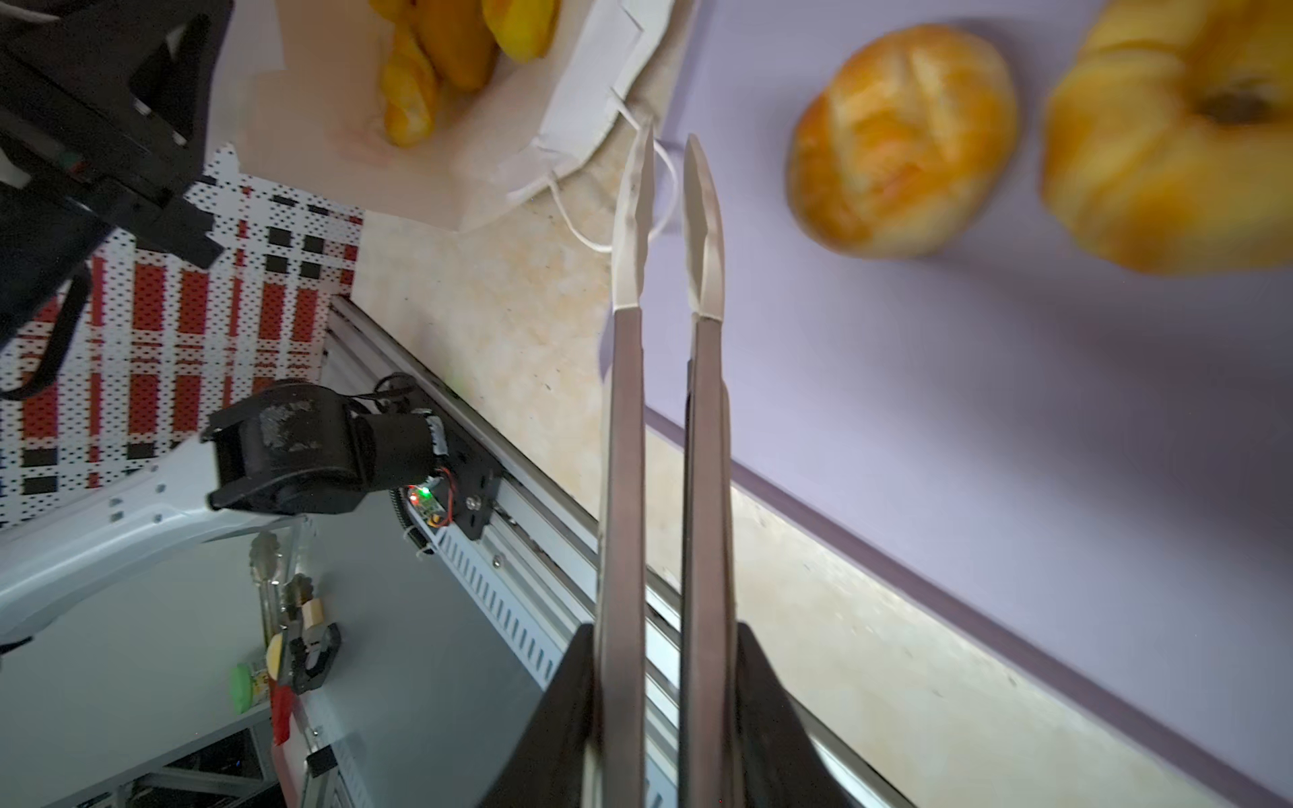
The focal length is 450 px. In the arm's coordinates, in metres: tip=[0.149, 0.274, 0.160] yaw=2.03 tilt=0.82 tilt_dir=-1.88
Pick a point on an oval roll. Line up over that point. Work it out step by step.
Oval roll: at (903, 140)
Going straight down, the gripper lands at: (841, 526)
Offset right in the image: about 0.037 m
Offset up in the image: about 0.138 m
Image right, in the arm's axes = (cos(yaw), sin(yaw)) = (cos(2.03), sin(2.03)) = (-0.443, 0.896)
Image up, in the arm's axes = (-sin(yaw), cos(yaw)) = (-0.896, -0.443)
Move = offset right * image right + offset up * image up = 0.037 * (-0.443, 0.896) + 0.138 * (-0.896, -0.443) = (-0.140, -0.028) m
New position = tip + move = (0.149, 0.274) + (-0.140, -0.028) = (0.009, 0.246) m
Length of the move = sqrt((-0.140)^2 + (-0.028)^2) = 0.143 m
Lined up before the move (within 0.02 m)? 0.143 >= 0.02, so no
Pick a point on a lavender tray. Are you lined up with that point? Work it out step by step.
Lavender tray: at (980, 384)
Going straight down, the gripper lands at: (841, 526)
Offset right in the image: about 0.055 m
Offset up in the image: about 0.060 m
Image right, in the arm's axes = (cos(yaw), sin(yaw)) = (cos(2.03), sin(2.03)) = (-0.443, 0.896)
Image up, in the arm's axes = (-sin(yaw), cos(yaw)) = (-0.896, -0.443)
Move = offset right * image right + offset up * image up = 0.055 * (-0.443, 0.896) + 0.060 * (-0.896, -0.443) = (-0.078, 0.023) m
New position = tip + move = (0.149, 0.274) + (-0.078, 0.023) = (0.071, 0.297) m
Length of the move = sqrt((-0.078)^2 + 0.023^2) = 0.081 m
Lined up (within 0.02 m)? 0.081 >= 0.02, so no
